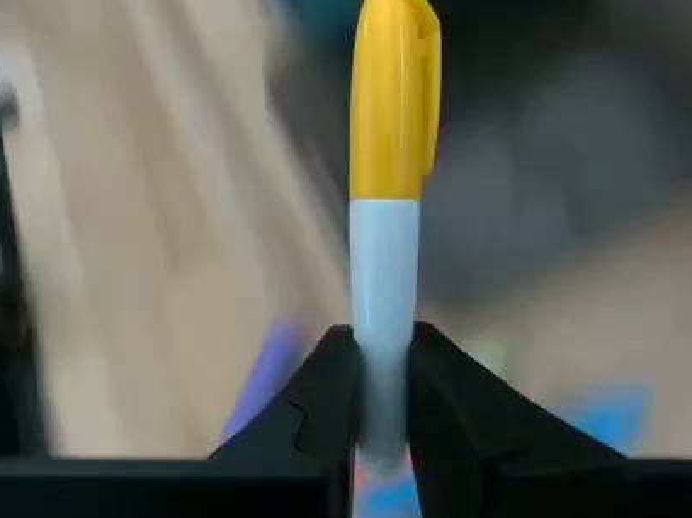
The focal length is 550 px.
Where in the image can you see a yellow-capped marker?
(x=388, y=165)
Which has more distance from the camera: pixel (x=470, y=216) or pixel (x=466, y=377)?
pixel (x=470, y=216)
